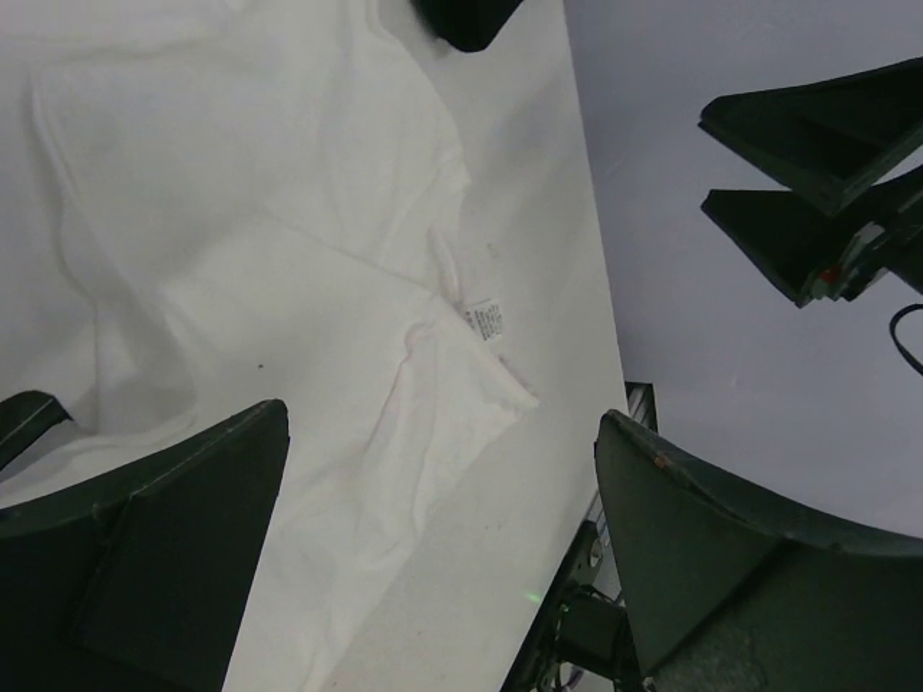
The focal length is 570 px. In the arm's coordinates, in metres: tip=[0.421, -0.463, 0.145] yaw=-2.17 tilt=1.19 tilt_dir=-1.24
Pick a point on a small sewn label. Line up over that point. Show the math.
Small sewn label: at (485, 316)
Going straight down, the gripper lands at: (195, 387)
Offset right in the image ≈ 0.163 m
Offset up in the image ≈ 0.030 m
Image right, in the arm's axes = (cos(yaw), sin(yaw)) = (cos(-2.17), sin(-2.17)) = (-0.564, -0.826)
Image up, in the arm's axes = (-sin(yaw), cos(yaw)) = (0.826, -0.564)
Move = offset right * image right + offset up * image up = 0.163 * (-0.564, -0.826) + 0.030 * (0.826, -0.564) = (-0.067, -0.152) m
Target = tip + move = (0.421, -0.463) + (-0.067, -0.152) = (0.354, -0.615) m
Length of the move = sqrt((-0.067)^2 + (-0.152)^2) = 0.166 m
Lined up before moving (within 0.02 m)? 0.166 >= 0.02, so no
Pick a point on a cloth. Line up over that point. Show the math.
Cloth: at (257, 173)
Going straight down, the gripper lands at: (195, 387)
Offset right in the image ≈ 0.025 m
Offset up in the image ≈ 0.085 m
Image right, in the arm's axes = (cos(yaw), sin(yaw)) = (cos(-2.17), sin(-2.17)) = (-0.564, -0.826)
Image up, in the arm's axes = (-sin(yaw), cos(yaw)) = (0.826, -0.564)
Move = offset right * image right + offset up * image up = 0.025 * (-0.564, -0.826) + 0.085 * (0.826, -0.564) = (0.056, -0.069) m
Target = tip + move = (0.421, -0.463) + (0.056, -0.069) = (0.477, -0.532) m
Length of the move = sqrt(0.056^2 + (-0.069)^2) = 0.089 m
Lined up before moving (within 0.02 m)? 0.089 >= 0.02, so no
